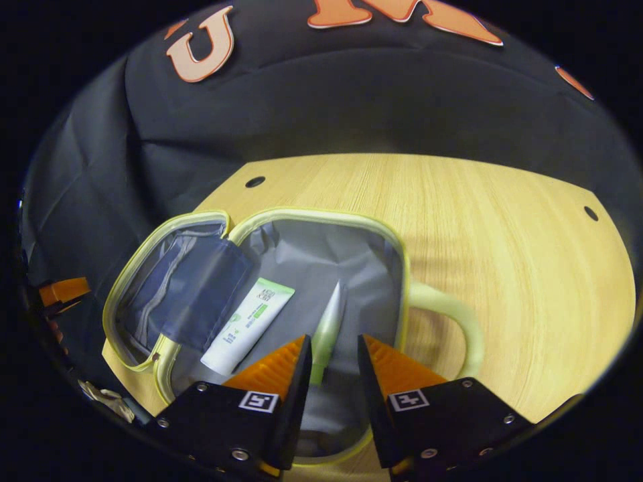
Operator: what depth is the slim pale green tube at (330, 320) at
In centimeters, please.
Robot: about 20.1 centimetres
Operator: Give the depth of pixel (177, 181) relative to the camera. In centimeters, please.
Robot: about 62.1 centimetres
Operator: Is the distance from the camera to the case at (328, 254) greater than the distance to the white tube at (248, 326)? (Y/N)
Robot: Y
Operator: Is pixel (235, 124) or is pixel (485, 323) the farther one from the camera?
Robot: pixel (235, 124)
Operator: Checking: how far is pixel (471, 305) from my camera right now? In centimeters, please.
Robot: about 19.1 centimetres
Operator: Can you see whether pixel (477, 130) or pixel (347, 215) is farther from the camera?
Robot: pixel (477, 130)
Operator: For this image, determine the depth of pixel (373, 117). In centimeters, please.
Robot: about 36.6 centimetres
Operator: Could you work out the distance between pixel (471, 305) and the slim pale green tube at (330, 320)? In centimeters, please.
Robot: about 16.1 centimetres
